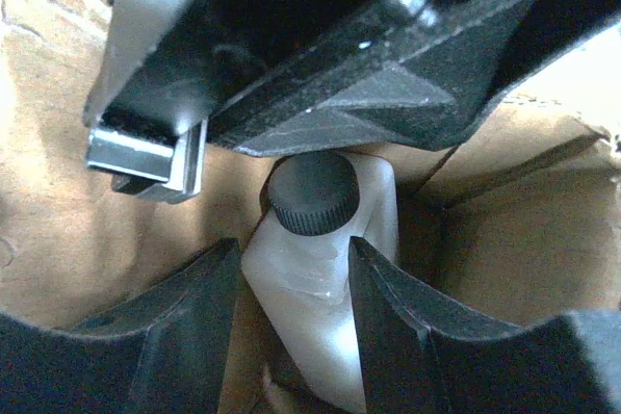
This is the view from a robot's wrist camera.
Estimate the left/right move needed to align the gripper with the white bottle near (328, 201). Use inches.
0.5 in to the right, more or less.
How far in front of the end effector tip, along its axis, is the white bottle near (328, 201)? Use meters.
0.015 m along the approach axis.
